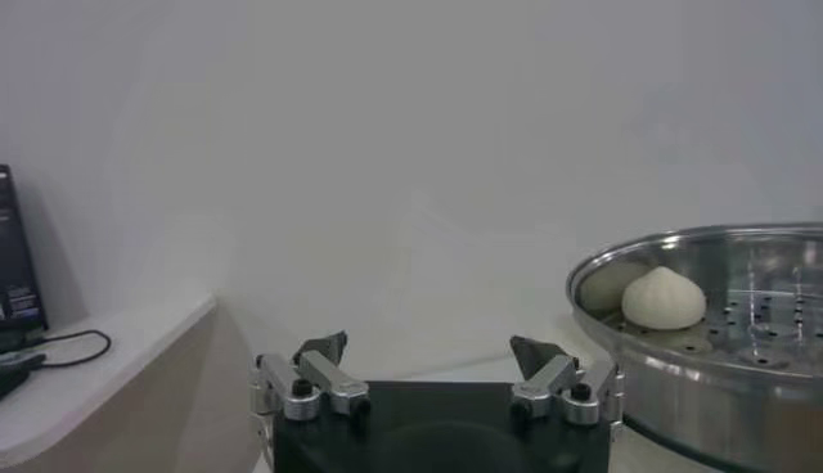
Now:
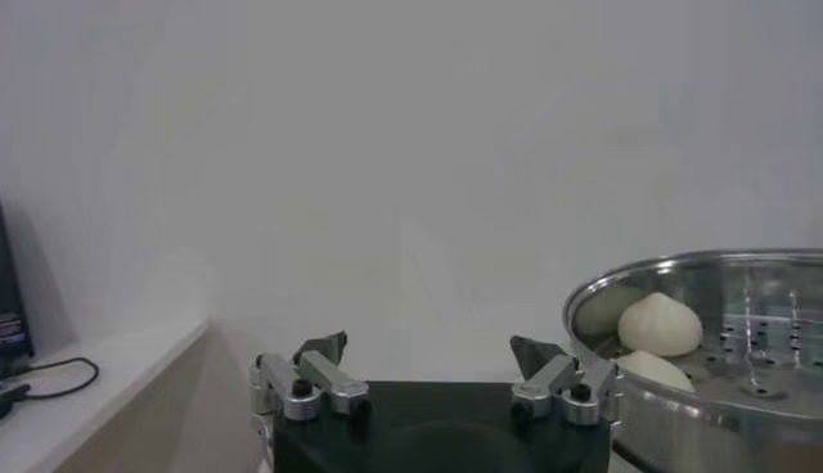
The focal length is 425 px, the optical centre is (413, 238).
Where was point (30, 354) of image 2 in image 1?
[44, 326]
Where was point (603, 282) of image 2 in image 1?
[608, 256]
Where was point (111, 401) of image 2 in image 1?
[124, 369]
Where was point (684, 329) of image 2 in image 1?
[688, 303]
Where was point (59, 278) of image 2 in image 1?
[70, 253]
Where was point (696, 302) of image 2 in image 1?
[700, 277]
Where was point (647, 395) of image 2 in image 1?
[649, 360]
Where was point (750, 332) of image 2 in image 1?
[754, 306]
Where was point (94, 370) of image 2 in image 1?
[107, 341]
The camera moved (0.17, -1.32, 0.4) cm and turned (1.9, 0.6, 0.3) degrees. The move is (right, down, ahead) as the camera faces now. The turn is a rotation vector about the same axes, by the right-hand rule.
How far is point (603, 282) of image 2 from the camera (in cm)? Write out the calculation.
Same point in image 1: (608, 256)
Lens distortion: small
Without the rotation = (608, 256) rotated by (-1.9, -0.6, -0.3) degrees = (603, 269)
Parallax in y = 269 - 282 = -13 px
Pixels from centre = 269 - 238 = 31 px
Depth = (focal length * move down - pixels from centre * move ahead) / parallax = (425 * (-1.32) - 31 * 0.4) / (-13) = (-561 - 12.4) / (-13) = -573.4 / (-13) = 44.1 cm
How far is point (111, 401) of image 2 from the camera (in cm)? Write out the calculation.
Same point in image 1: (124, 369)
Lens distortion: small
Without the rotation = (124, 369) rotated by (-1.9, -0.6, -0.3) degrees = (115, 387)
Parallax in y = 387 - 401 = -14 px
Pixels from centre = 387 - 238 = 149 px
Depth = (focal length * move down - pixels from centre * move ahead) / parallax = (425 * (-1.32) - 149 * 0.4) / (-14) = (-561 - 59.6) / (-14) = -620.6 / (-14) = 44.3 cm
